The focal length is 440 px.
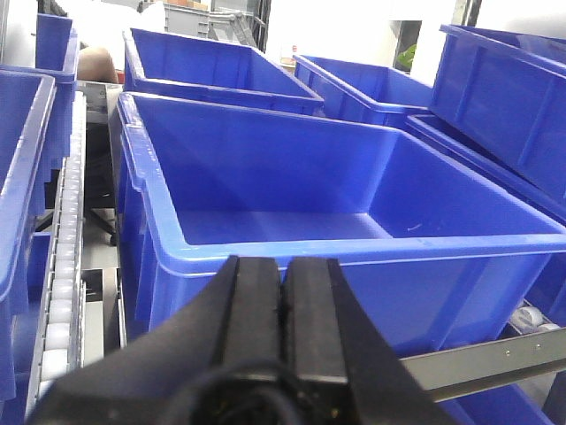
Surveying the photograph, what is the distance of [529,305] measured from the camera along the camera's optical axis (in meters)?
0.673

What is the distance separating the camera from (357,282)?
38.8cm

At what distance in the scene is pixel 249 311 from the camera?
0.304 ft

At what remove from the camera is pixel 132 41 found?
955 millimetres

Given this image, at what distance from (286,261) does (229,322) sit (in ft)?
0.774

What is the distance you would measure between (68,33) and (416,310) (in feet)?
3.109

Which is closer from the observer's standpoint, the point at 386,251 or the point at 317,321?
the point at 317,321

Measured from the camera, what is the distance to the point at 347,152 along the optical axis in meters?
0.737

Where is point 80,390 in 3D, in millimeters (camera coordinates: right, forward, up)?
(-26, 59, -26)

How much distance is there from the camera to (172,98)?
1.975ft

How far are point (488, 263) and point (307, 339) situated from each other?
16.90 inches

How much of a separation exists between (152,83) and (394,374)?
68.6 cm

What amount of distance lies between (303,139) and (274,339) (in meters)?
0.616

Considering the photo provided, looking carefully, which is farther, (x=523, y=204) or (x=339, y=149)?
(x=339, y=149)

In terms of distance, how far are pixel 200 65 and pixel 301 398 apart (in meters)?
1.189

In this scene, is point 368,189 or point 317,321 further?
point 368,189

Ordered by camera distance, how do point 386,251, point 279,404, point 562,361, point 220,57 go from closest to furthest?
point 279,404 < point 386,251 < point 562,361 < point 220,57

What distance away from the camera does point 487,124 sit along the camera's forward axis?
2.548ft

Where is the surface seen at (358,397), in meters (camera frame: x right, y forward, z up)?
(0.013, 0.065, -0.030)

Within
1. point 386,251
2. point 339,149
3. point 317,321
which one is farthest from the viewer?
point 339,149

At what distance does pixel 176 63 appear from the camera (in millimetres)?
1157

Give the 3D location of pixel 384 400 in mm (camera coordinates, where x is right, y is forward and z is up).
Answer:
(16, 65, -30)

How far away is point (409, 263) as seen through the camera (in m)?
0.393
